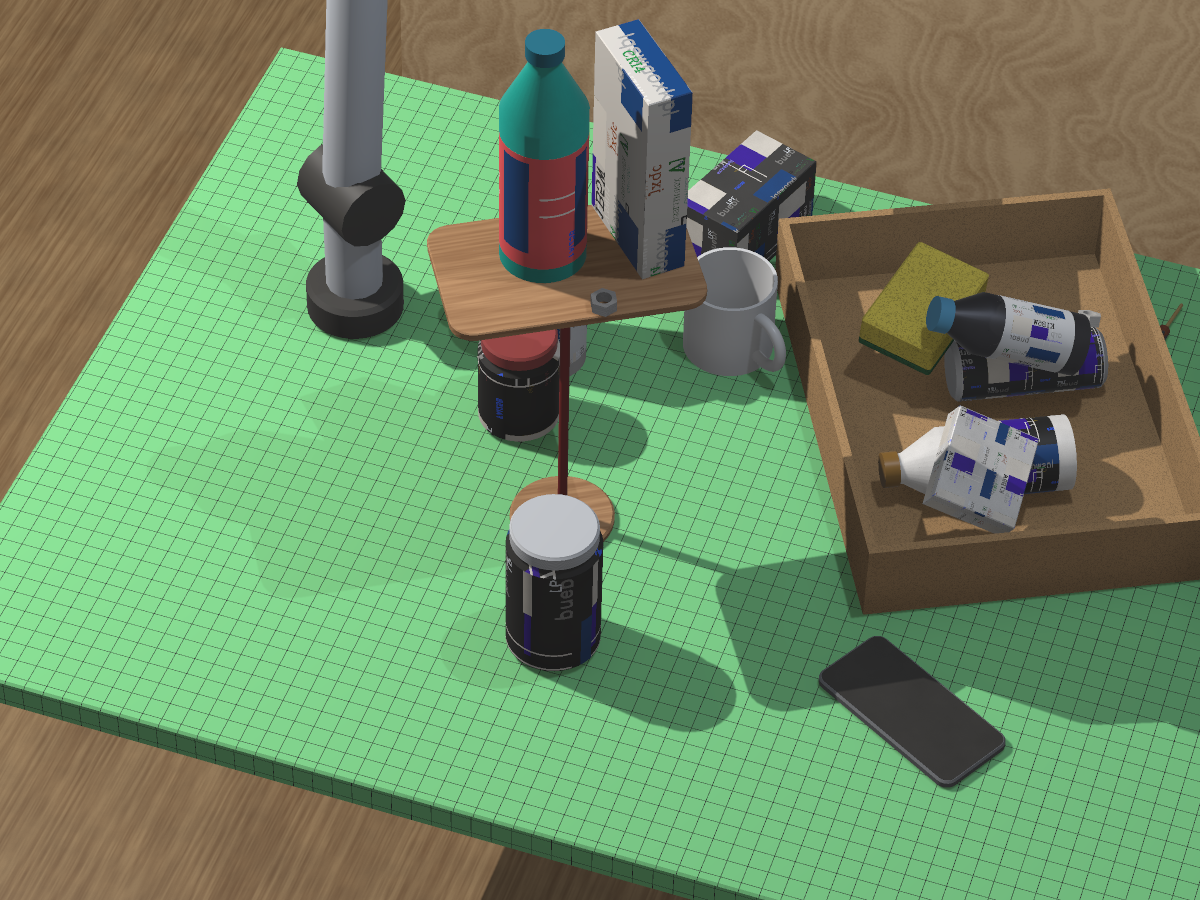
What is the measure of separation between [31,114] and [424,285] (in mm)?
1318

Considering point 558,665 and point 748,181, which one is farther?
point 748,181

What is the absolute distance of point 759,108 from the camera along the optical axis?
3938 mm

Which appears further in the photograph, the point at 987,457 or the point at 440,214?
the point at 440,214

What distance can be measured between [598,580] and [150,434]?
46.1 centimetres

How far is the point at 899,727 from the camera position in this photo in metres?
3.06

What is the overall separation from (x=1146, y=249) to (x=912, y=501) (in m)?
0.77

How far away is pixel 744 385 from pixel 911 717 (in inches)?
15.68

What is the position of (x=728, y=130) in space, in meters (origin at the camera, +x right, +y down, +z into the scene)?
(0.134, -0.332, 3.973)

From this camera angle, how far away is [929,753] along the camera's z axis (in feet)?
9.97

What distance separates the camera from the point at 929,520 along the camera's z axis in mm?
3218

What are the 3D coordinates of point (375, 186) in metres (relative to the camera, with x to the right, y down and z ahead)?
(-0.190, -0.224, 3.243)

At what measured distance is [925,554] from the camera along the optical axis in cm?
310.5

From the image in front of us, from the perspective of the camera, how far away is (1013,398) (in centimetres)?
331.9

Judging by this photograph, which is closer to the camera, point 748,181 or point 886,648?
point 886,648

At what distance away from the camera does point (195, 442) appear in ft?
10.72

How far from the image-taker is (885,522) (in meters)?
3.22
